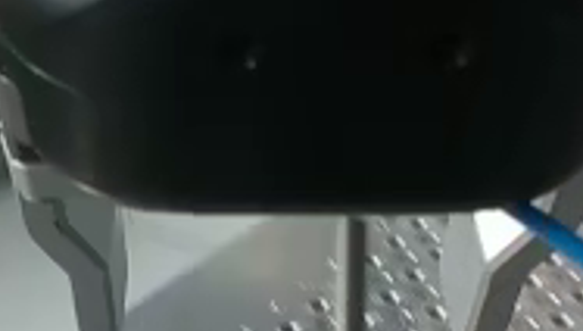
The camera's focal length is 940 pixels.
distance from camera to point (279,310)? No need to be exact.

about 37 cm

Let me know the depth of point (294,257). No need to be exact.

about 41 cm

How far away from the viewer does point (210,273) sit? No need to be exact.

about 40 cm

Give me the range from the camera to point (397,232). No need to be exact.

about 42 cm

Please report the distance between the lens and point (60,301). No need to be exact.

about 164 cm

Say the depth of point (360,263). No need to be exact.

about 23 cm

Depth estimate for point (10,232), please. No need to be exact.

about 188 cm

